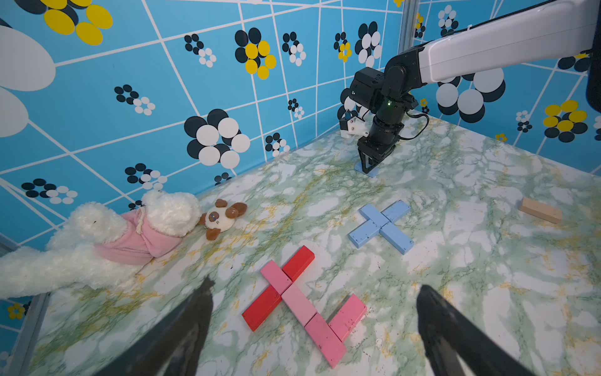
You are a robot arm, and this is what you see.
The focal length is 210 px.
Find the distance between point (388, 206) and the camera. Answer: ~49.5cm
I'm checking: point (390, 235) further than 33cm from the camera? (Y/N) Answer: Y
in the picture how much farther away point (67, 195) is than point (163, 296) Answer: ~6.9cm
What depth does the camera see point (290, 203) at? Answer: ~53.5cm
